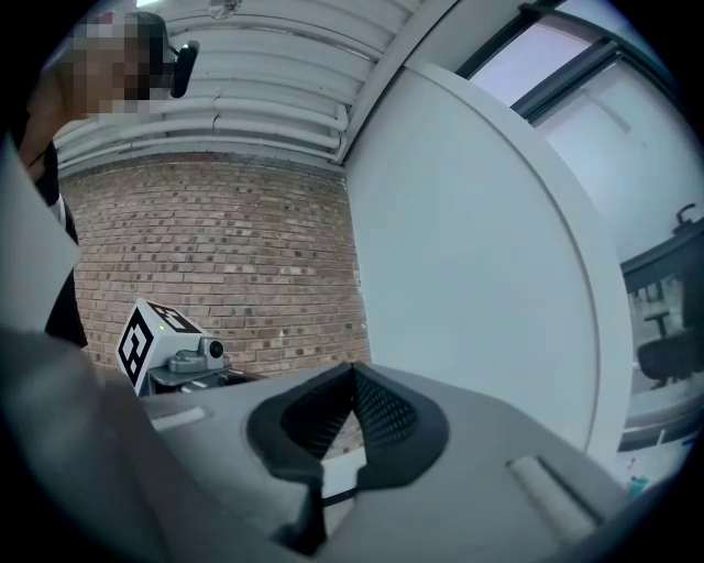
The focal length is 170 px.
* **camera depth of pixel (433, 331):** 63 cm
